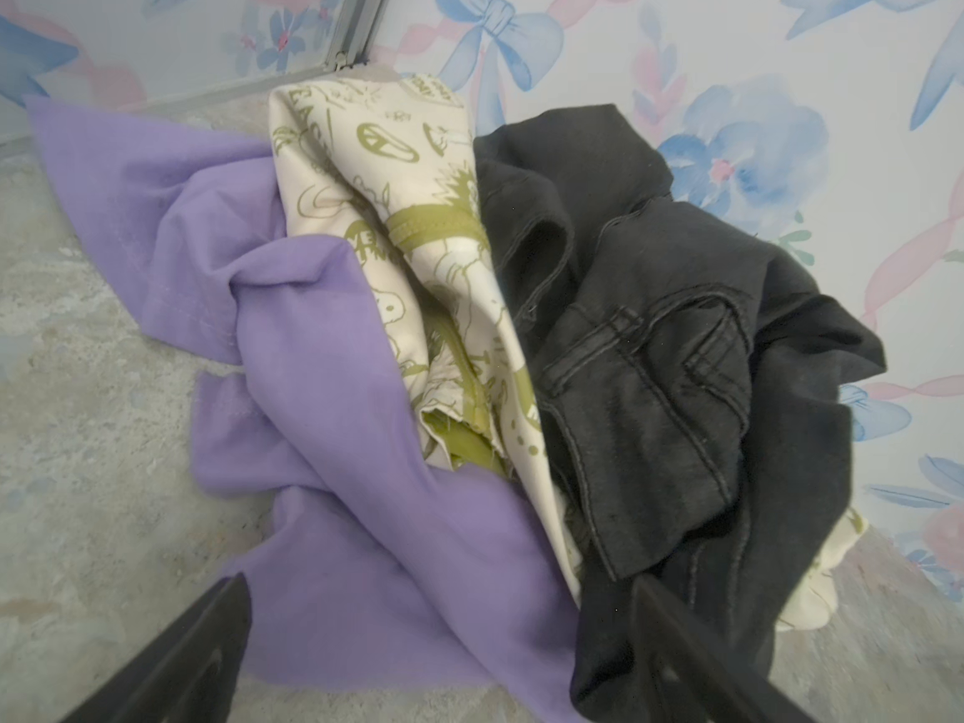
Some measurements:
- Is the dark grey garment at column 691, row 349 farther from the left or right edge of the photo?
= left
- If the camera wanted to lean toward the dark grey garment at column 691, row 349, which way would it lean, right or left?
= right
